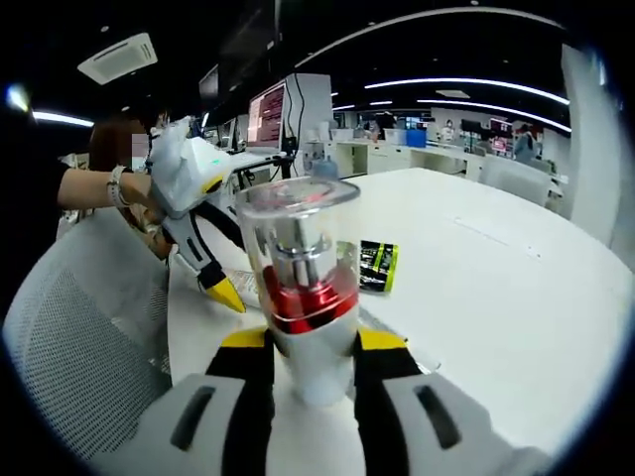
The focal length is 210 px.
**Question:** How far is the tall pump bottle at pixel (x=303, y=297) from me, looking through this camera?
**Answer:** 2.7 inches

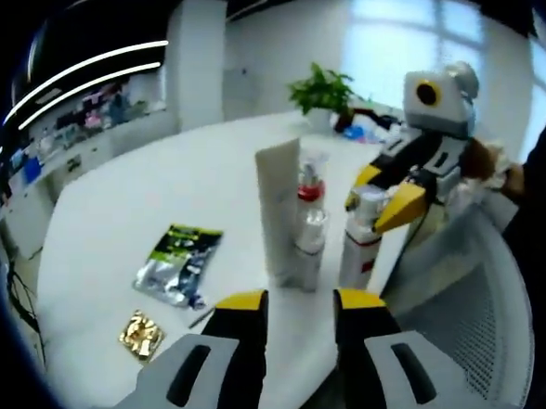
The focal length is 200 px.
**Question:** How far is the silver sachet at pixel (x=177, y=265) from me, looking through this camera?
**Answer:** 10.8 inches

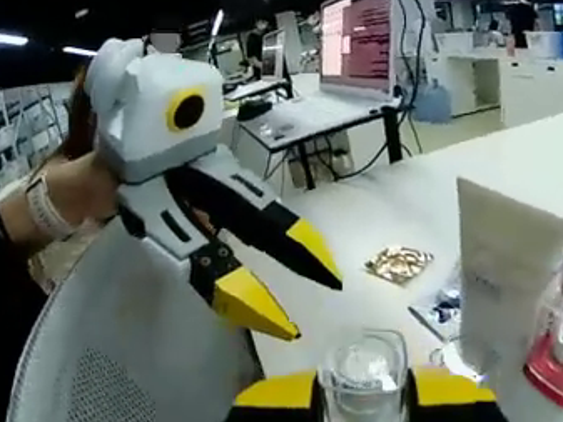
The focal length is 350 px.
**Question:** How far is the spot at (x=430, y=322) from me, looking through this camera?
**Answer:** 11.6 inches

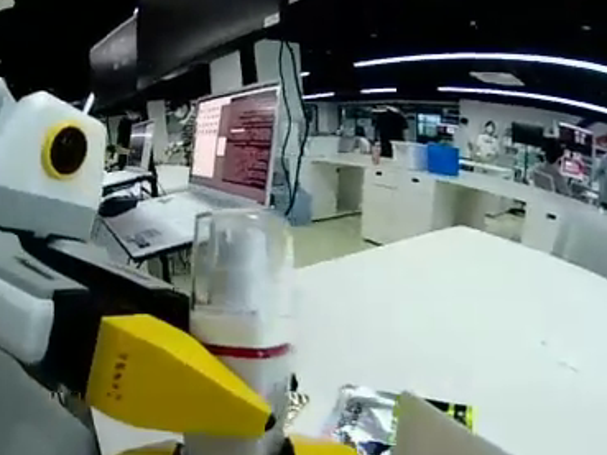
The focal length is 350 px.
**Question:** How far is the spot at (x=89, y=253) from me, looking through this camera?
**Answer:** 5.6 inches

